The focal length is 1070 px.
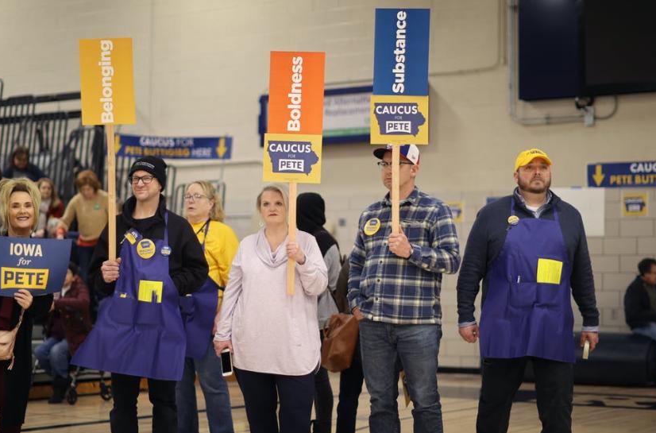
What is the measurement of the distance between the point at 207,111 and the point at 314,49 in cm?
185

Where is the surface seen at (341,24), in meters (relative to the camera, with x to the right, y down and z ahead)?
(0.17, -2.53, 14.12)

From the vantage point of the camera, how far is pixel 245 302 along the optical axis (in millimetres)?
4866

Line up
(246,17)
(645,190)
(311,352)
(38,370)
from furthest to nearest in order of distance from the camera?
(246,17)
(645,190)
(38,370)
(311,352)

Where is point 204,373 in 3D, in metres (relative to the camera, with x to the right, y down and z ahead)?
(-0.73, 0.93, 6.29)

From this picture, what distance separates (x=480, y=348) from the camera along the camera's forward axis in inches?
195

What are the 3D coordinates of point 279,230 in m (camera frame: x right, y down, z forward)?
(-0.23, 0.06, 4.99)

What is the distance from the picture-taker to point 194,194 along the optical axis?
617 cm

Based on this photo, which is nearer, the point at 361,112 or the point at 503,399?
the point at 503,399

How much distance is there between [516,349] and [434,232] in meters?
0.65

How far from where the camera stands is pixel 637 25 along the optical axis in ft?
38.9

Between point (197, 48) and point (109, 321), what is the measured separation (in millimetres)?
10631

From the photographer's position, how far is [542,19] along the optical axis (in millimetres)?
12590

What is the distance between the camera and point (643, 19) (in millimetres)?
11798

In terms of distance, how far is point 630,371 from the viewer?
11.5 m

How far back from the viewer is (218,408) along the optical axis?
6182mm

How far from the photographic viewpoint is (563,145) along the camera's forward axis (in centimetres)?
1268

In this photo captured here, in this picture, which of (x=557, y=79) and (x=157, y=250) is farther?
(x=557, y=79)

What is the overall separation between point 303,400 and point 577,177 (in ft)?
27.8

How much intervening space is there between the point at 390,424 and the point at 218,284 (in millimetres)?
1656

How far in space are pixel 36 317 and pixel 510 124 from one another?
348 inches

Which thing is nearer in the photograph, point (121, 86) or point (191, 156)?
point (121, 86)

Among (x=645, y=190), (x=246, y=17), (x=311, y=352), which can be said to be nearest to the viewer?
(x=311, y=352)
